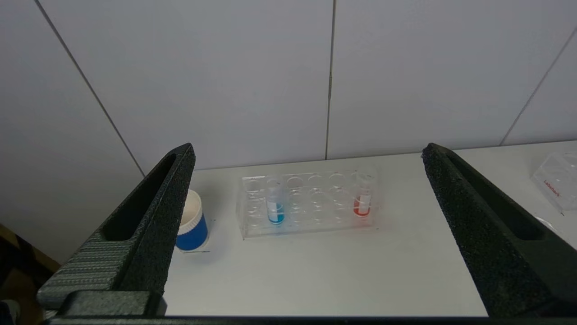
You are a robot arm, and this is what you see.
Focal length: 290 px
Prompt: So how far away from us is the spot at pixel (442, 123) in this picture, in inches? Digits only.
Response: 23.5

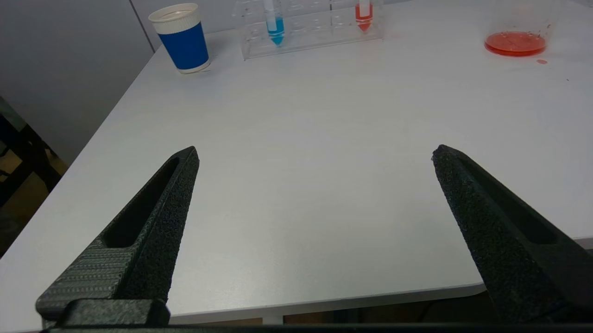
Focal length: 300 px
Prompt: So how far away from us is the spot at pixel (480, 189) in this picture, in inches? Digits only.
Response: 3.6

